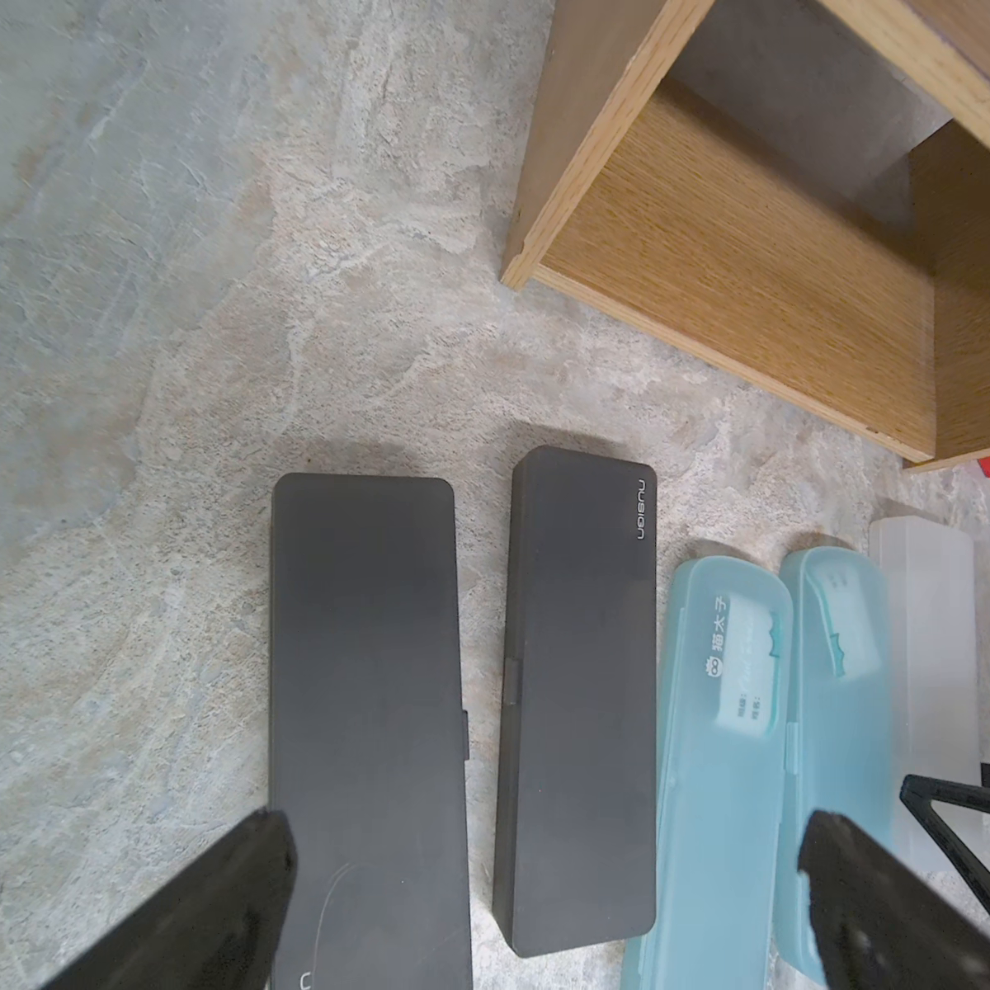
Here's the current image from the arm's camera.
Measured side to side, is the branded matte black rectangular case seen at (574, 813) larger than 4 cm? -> Yes
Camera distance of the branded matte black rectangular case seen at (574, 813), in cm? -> 23.1
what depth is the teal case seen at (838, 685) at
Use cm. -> 31.1
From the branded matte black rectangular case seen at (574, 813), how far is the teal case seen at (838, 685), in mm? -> 173
